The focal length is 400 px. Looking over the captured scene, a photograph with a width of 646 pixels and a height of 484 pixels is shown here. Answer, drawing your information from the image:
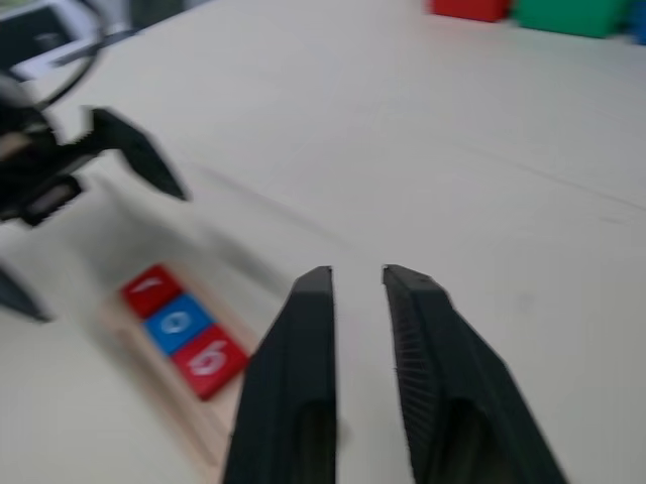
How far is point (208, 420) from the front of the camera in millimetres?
194

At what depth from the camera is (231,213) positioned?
30.4 centimetres

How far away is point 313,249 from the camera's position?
266 millimetres

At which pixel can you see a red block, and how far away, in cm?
[151,288], 24.7 cm

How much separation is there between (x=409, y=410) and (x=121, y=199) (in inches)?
12.87

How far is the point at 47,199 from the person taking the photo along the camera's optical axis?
0.22 metres

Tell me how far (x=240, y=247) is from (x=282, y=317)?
0.21 metres

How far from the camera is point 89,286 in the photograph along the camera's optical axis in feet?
0.89

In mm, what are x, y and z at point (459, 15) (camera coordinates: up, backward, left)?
(296, -513, -183)

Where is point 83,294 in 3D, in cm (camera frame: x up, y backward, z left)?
(-3.5, -26.5, 15.9)

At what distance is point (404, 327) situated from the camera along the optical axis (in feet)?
0.26

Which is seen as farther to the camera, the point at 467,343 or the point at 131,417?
the point at 131,417

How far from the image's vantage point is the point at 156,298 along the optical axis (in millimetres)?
240

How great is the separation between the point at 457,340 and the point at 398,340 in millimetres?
18

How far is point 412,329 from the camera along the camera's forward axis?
7.4 cm

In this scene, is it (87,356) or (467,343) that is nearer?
(467,343)

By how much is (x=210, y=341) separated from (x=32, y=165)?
13.2 cm

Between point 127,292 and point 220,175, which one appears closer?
point 127,292
